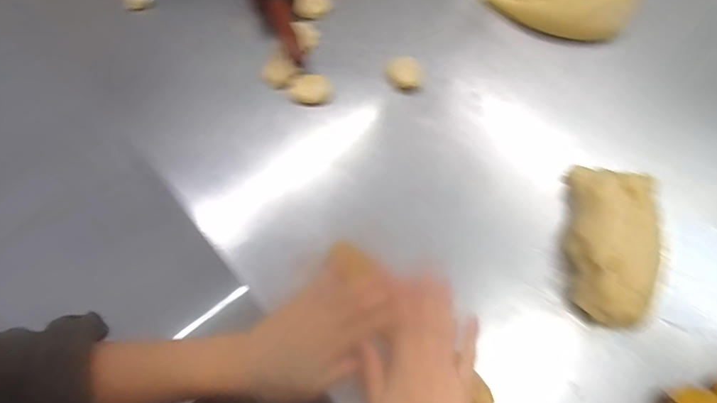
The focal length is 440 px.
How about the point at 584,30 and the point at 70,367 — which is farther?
the point at 584,30

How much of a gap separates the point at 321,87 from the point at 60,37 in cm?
129.4

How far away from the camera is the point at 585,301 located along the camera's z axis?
16.22 inches

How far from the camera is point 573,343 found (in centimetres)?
44.2

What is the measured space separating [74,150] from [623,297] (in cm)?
158.4

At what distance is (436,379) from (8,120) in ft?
5.000

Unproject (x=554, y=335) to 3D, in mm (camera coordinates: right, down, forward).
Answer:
(209, 143, 452)

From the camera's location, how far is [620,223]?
16.10 inches

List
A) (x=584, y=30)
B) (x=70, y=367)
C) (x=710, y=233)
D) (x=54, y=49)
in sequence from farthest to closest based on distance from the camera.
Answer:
(x=54, y=49) → (x=584, y=30) → (x=710, y=233) → (x=70, y=367)

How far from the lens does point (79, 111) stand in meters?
1.415

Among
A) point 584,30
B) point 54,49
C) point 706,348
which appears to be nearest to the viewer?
point 706,348

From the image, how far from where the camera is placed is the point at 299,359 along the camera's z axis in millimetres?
383

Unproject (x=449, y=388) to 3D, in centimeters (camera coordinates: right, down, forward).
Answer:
(7.7, 15.4, 36.0)

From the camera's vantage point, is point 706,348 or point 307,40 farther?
point 307,40

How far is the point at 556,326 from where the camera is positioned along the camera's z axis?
453 mm

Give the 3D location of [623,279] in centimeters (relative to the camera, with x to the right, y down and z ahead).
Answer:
(24.7, 7.3, 38.8)

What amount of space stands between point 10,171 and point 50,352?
133.3 cm

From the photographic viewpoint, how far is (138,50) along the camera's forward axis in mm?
1455

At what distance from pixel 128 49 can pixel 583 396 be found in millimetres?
1532

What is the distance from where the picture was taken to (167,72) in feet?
4.950

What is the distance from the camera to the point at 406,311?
0.388 m

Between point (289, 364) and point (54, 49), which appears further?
point (54, 49)

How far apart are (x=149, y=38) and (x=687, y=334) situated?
155.2cm
